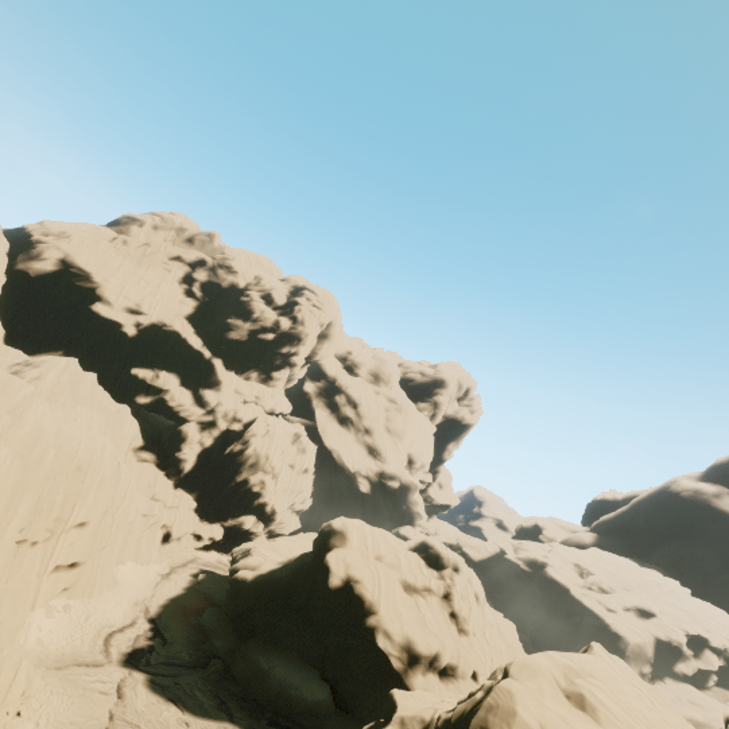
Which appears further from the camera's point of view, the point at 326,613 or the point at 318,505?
the point at 318,505

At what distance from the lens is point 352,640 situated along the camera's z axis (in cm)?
2830

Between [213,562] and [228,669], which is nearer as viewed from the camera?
[228,669]

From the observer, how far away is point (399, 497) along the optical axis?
67.0 metres

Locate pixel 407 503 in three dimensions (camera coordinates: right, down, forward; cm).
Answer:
(671, 2187, 6735)

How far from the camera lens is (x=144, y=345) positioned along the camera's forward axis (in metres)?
51.4

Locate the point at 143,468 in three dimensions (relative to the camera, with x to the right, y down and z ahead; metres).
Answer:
(-23.18, 10.92, 45.01)

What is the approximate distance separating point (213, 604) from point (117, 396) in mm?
26637

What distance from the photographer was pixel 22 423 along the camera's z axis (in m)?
25.1

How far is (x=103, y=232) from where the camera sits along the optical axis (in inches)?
2255

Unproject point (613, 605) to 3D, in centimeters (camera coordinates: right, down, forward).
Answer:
(2968, 2882, 5095)

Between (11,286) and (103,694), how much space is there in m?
43.3

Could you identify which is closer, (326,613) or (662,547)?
(326,613)

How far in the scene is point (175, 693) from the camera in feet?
78.0

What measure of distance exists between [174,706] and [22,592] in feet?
36.3

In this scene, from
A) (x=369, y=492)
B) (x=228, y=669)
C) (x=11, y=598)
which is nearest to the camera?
(x=11, y=598)

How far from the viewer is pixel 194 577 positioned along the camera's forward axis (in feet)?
133

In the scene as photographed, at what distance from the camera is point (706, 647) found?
47710mm

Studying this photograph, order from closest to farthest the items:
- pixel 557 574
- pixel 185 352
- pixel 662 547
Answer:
pixel 185 352
pixel 557 574
pixel 662 547

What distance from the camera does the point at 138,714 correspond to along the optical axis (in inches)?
835

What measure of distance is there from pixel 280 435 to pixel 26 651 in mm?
34878

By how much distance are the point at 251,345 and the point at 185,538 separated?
2420cm

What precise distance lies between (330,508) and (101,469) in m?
38.7
